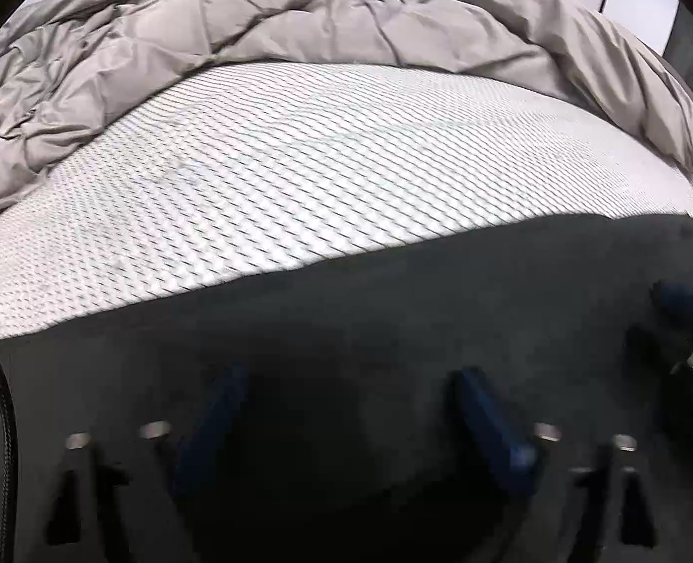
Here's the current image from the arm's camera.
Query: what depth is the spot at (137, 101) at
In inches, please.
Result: 9.8
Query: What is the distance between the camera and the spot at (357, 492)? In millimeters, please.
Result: 83
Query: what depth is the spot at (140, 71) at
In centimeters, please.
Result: 24.7
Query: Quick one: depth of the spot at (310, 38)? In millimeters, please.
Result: 299
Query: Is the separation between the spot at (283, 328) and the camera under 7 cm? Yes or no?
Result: No.
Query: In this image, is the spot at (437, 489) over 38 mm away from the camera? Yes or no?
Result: Yes.
